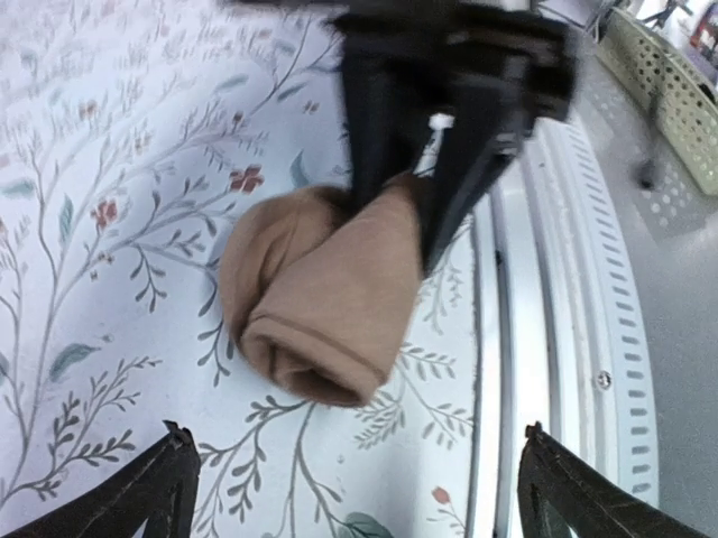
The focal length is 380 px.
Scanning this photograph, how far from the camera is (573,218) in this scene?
22.5cm

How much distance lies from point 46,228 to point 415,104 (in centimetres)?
18.3

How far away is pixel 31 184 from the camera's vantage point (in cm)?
15.2

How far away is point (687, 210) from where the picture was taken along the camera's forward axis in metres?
0.29

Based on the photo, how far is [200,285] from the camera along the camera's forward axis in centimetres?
15.1

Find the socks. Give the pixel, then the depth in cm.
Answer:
(320, 296), 11.3 cm

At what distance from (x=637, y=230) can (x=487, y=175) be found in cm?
19.1

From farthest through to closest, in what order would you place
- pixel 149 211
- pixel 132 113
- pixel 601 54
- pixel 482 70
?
pixel 601 54 → pixel 132 113 → pixel 149 211 → pixel 482 70

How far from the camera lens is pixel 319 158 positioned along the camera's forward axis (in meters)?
0.20

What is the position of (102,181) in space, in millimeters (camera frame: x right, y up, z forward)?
(-129, 42, 163)

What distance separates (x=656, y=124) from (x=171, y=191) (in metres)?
0.54

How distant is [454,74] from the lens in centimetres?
10.8

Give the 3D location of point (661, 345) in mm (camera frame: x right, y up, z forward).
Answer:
(201, -54, 192)

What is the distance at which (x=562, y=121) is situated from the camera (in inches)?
5.20

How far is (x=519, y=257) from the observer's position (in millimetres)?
198

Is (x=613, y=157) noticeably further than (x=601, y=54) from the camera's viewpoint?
No

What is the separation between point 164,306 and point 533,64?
0.542 ft

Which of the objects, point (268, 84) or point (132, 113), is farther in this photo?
point (268, 84)
